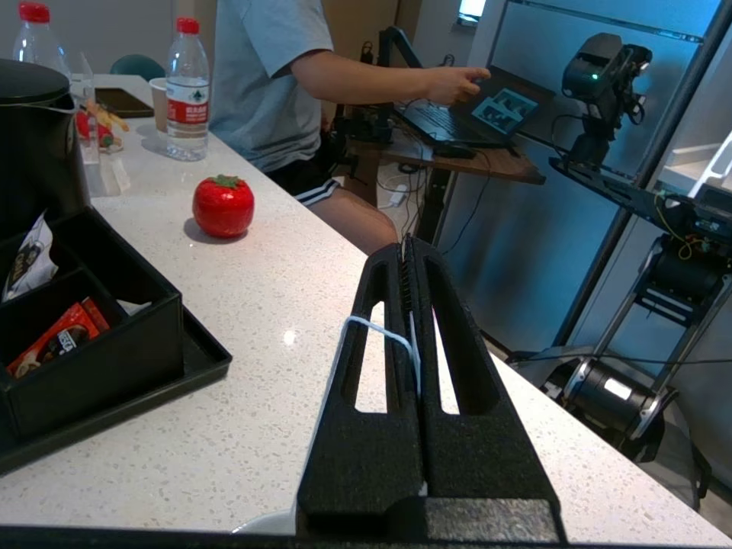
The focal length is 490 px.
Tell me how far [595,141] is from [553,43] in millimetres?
483

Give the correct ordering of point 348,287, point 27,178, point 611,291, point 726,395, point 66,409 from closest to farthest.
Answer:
point 66,409
point 27,178
point 348,287
point 726,395
point 611,291

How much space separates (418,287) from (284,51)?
1047mm

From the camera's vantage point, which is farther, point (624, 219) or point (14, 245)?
point (624, 219)

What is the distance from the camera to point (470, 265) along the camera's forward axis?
6.011 ft

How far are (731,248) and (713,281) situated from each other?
0.264 ft

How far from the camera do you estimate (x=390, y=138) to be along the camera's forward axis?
1266 mm

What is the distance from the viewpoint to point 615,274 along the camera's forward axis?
145.5cm

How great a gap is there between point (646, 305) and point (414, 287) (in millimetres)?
1199

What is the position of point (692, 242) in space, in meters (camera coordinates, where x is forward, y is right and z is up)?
(1.015, 0.677, 0.067)

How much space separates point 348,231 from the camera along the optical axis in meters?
1.177

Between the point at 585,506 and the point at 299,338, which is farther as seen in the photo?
the point at 299,338

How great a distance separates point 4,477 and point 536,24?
1676 mm

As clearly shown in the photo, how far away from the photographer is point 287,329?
489 mm

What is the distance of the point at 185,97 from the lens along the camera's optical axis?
0.763 meters

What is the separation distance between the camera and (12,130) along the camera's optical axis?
386 millimetres

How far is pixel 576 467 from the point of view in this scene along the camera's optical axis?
0.403 metres

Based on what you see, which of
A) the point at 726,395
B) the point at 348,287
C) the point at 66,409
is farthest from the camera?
the point at 726,395

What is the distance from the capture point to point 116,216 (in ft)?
2.030

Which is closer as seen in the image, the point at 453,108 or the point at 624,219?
the point at 624,219

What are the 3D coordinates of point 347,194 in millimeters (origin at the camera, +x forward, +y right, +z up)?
(1245, -48, 202)

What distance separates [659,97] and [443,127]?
561 millimetres

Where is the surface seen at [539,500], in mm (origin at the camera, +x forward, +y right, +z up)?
(67, 24, -31)
